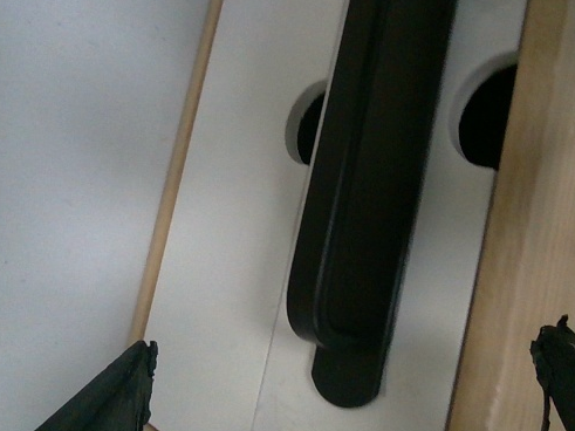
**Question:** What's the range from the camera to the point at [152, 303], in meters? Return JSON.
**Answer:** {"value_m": 0.26}

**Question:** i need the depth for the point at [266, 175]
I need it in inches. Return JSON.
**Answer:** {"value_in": 8}

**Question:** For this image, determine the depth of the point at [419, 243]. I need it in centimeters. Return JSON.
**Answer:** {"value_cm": 15}

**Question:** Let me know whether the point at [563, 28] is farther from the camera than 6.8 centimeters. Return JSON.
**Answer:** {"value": true}

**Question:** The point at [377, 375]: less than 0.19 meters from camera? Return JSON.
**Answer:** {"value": true}

